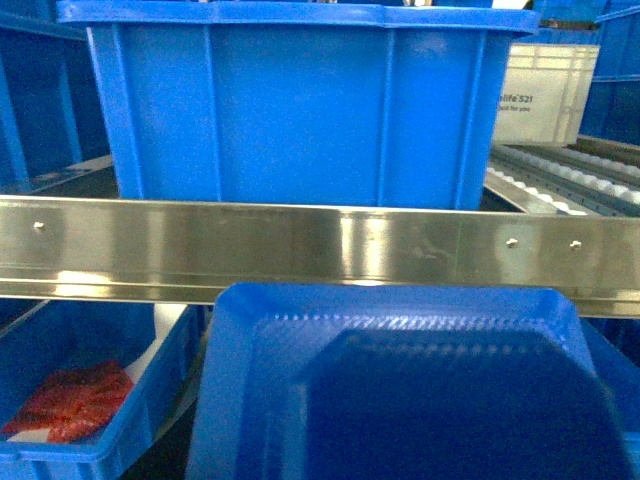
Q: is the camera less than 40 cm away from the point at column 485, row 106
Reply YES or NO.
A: YES
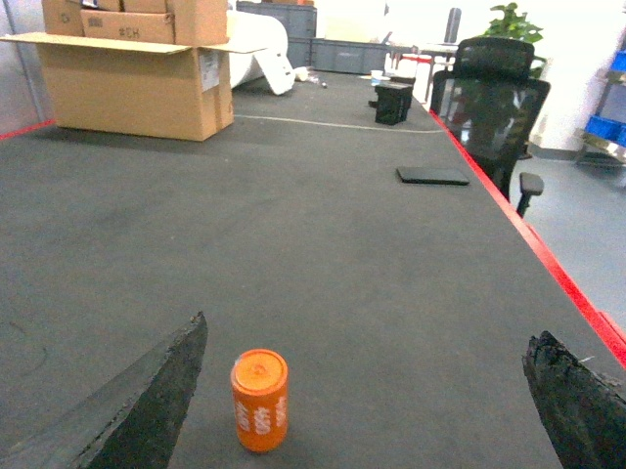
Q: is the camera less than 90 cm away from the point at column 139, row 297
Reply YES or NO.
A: YES
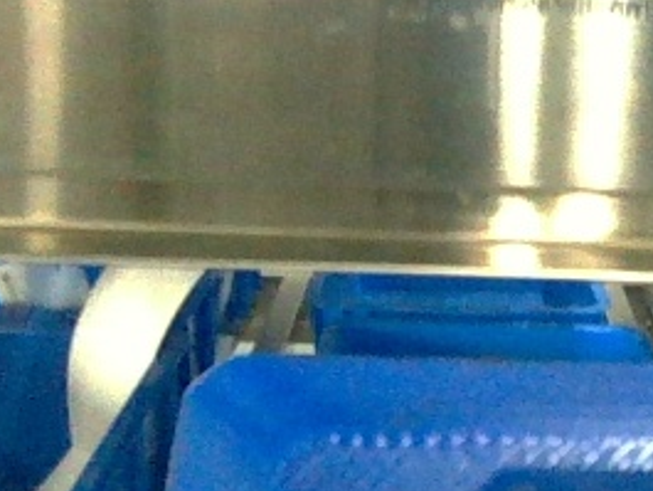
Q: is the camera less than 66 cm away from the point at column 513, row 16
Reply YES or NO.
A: YES
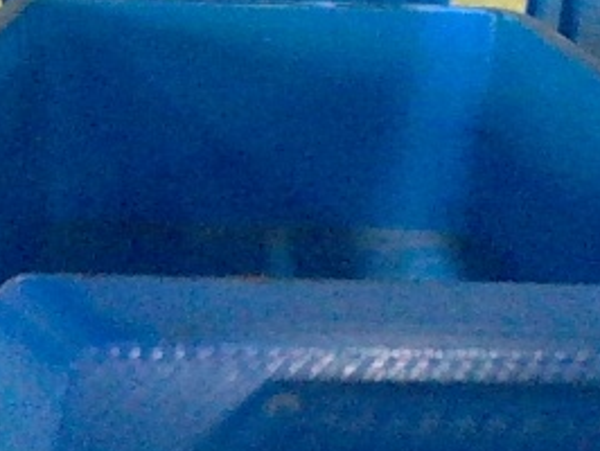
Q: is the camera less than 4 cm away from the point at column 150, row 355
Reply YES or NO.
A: NO
